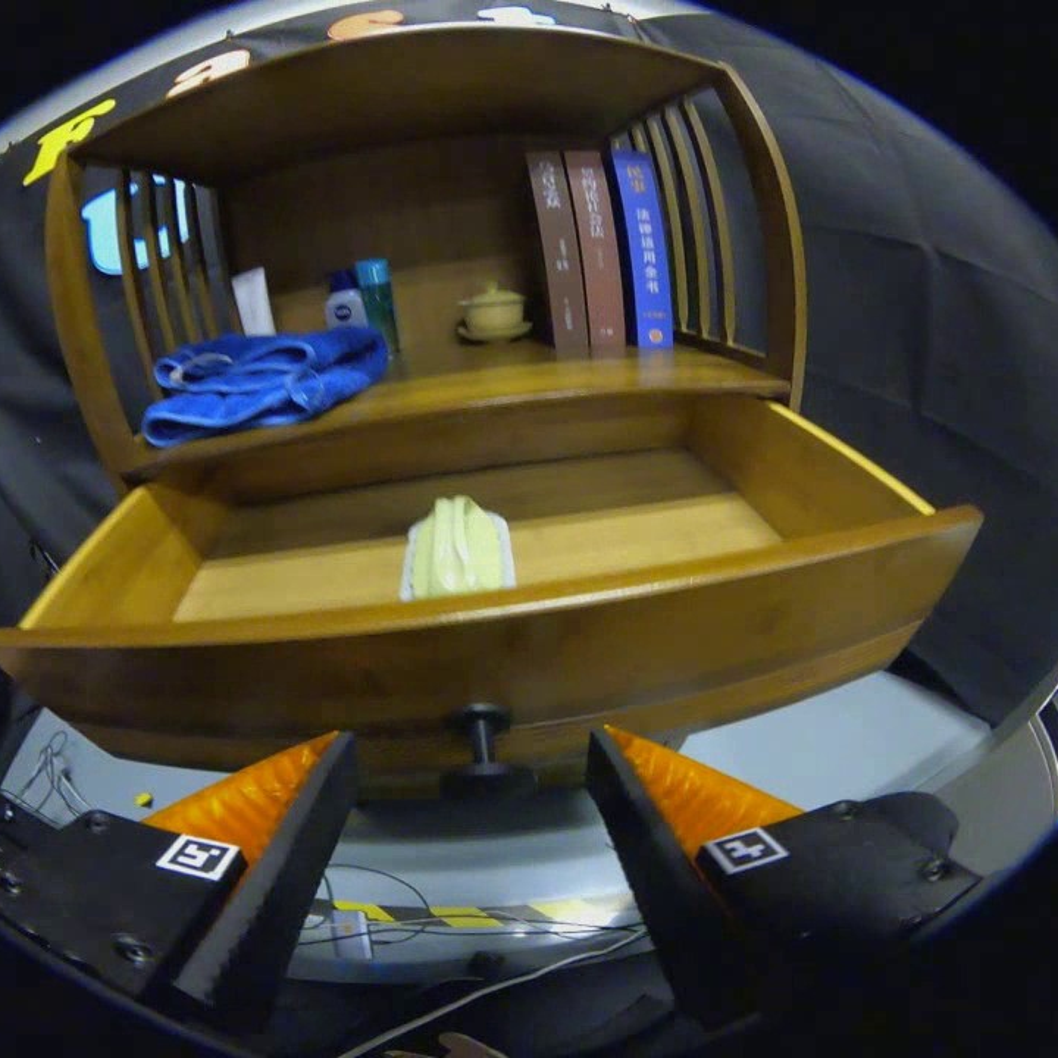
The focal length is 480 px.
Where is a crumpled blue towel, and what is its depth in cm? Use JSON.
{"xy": [262, 382], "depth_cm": 32.4}
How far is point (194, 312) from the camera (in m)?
0.405
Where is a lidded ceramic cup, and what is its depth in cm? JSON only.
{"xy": [491, 313], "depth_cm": 47.8}
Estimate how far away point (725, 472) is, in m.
0.399
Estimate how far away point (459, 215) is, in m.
0.472
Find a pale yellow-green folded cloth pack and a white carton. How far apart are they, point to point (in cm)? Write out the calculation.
Pale yellow-green folded cloth pack: at (459, 548), depth ≈ 30.2 cm
White carton: at (254, 300), depth ≈ 45.5 cm
Difference across the image ≈ 42.0 cm
Depth difference = 45.5 − 30.2 = 15.3 cm
Total distance = √(difference across the image² + depth difference²) = √(42.0² + 15.3²) = 44.7 cm
